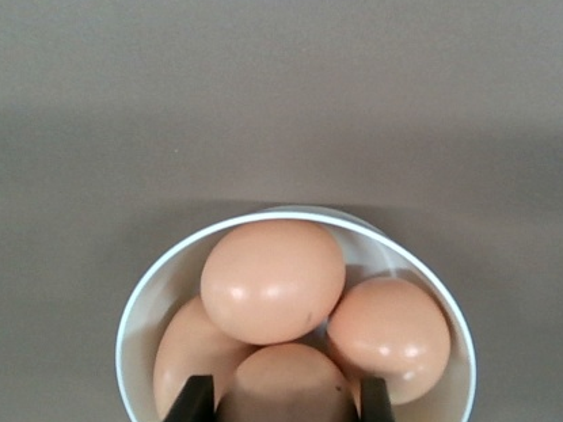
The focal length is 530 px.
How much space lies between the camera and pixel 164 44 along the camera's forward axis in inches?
7.48

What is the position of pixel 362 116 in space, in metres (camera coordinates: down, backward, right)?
(-0.034, -0.189, 0.030)

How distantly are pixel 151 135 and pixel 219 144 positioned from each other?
0.026 meters

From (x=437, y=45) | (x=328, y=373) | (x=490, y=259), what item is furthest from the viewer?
(x=490, y=259)

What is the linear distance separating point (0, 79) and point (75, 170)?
0.136 ft

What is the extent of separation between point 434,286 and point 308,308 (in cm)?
4.3

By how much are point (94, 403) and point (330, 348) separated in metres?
0.127

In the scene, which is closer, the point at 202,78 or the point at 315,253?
the point at 315,253

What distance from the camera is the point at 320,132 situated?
0.192 meters

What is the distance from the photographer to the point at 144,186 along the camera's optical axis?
0.207 m

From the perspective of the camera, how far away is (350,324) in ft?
0.561

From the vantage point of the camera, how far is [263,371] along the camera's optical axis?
15.0 cm

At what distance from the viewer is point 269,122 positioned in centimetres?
19.4

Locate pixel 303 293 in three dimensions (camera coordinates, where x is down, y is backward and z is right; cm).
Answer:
(2.5, -16.2, 0.7)

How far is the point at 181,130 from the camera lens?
7.82 inches

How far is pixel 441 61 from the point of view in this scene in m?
0.180

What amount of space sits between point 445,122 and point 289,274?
3.17 inches

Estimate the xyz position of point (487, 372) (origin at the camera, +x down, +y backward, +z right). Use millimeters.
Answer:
(68, -214, 87)

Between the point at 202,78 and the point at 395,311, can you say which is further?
the point at 202,78

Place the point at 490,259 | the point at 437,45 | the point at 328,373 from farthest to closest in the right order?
the point at 490,259 → the point at 437,45 → the point at 328,373

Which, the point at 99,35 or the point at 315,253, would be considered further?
the point at 99,35

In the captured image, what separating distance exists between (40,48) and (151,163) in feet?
0.184

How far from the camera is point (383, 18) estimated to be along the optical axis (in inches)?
7.00
